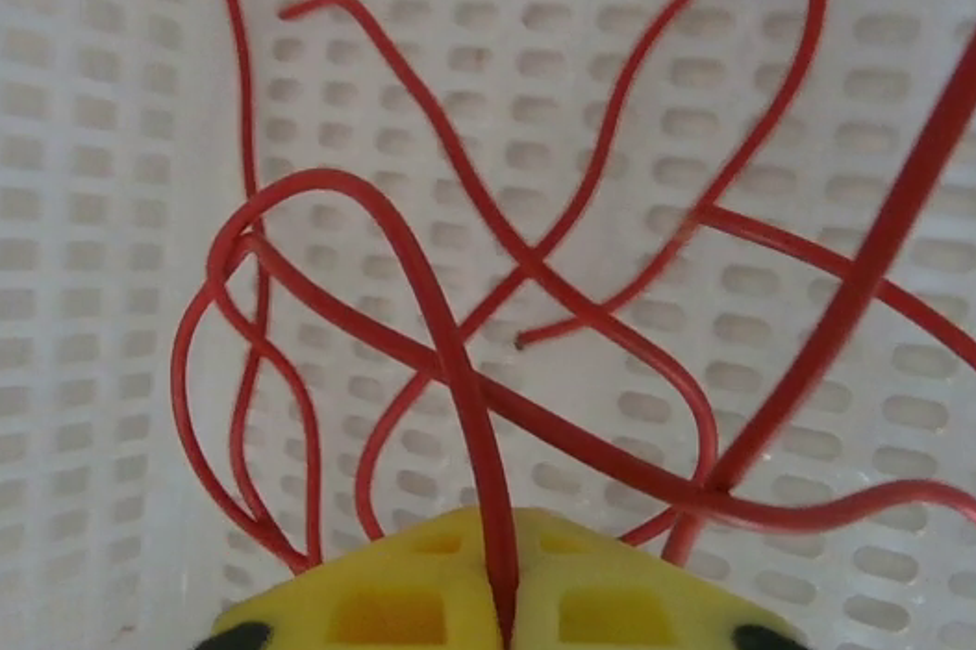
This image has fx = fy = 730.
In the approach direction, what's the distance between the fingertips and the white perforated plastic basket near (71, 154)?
approximately 80mm
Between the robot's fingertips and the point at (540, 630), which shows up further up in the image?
the robot's fingertips
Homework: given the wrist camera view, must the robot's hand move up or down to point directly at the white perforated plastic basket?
up
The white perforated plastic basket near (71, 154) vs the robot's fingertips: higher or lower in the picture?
higher
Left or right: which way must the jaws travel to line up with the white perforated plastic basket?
left
